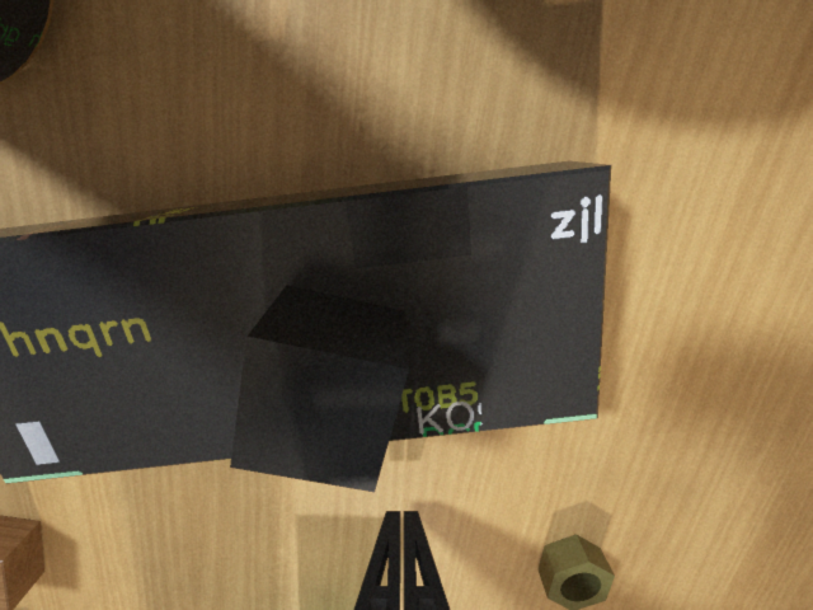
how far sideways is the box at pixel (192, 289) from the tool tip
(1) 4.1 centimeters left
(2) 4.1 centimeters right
(1) 4.1 centimeters left
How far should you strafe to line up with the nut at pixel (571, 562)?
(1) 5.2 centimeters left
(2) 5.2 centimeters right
(2) 5.2 centimeters right
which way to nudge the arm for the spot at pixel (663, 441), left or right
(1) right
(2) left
(1) right
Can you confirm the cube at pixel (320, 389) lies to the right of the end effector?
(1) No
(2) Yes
(1) No
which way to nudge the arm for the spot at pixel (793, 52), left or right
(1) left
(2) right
(2) right
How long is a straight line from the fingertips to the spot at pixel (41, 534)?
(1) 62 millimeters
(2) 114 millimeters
(2) 114 millimeters
